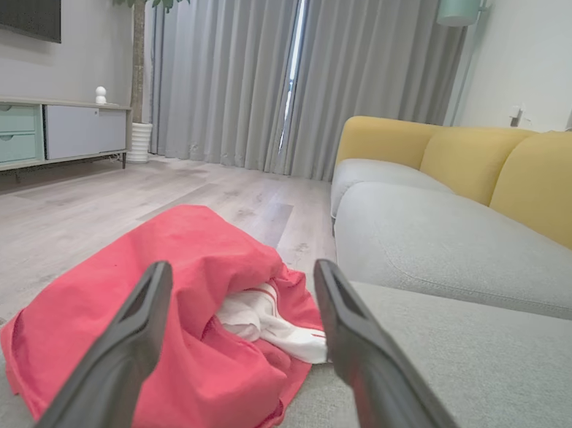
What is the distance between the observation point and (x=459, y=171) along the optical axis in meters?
2.038

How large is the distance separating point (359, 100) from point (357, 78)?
20.0 centimetres

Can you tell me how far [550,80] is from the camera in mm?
1996

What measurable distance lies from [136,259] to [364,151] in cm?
278.8

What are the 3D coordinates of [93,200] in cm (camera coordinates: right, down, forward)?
(-109.0, -8.3, 192.0)

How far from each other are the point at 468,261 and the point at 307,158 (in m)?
3.148

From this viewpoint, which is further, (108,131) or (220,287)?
(108,131)

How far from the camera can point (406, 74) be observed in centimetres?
356.9

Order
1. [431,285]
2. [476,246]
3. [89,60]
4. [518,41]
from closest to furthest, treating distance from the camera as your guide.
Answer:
[431,285], [476,246], [518,41], [89,60]

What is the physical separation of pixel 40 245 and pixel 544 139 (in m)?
1.953

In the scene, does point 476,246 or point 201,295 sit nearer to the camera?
point 201,295

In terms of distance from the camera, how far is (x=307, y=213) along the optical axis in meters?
2.369

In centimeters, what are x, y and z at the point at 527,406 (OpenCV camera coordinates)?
(19.3, 15.4, 29.1)

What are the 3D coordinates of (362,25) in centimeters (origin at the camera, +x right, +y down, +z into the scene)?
(69.2, -173.6, 351.4)

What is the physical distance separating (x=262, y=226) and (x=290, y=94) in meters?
2.155

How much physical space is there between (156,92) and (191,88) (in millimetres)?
388

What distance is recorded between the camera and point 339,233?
1459 millimetres

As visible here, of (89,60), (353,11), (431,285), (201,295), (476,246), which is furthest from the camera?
(353,11)

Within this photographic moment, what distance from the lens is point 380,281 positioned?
73.3 cm

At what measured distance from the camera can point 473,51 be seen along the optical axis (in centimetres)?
322.2

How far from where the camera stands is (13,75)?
204.6cm

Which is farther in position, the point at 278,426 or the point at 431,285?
the point at 431,285

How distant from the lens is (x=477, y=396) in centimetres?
29.5
